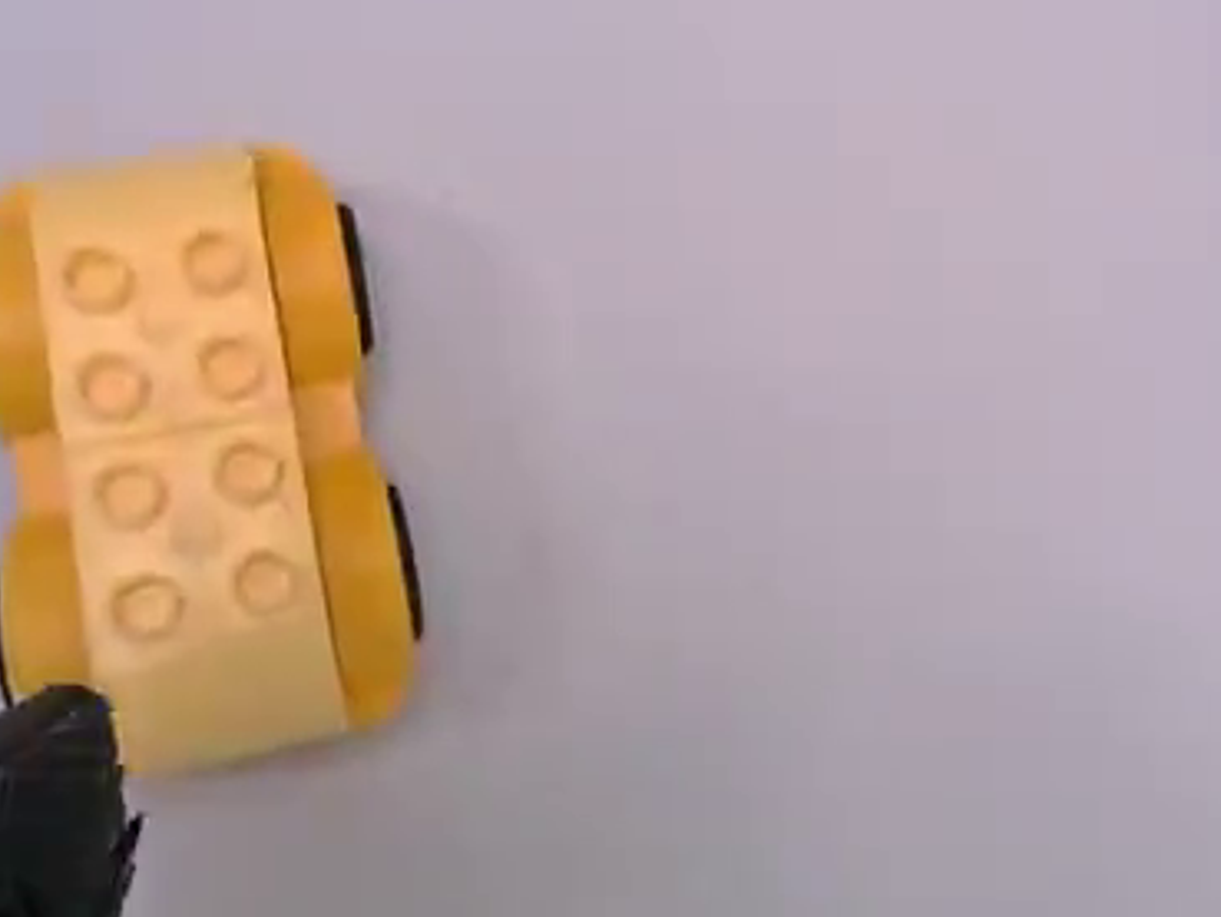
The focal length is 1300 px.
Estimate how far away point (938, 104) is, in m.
0.280
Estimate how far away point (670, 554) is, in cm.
23.9
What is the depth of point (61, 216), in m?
0.188
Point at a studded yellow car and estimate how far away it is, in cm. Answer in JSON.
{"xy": [160, 319], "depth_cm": 18.7}
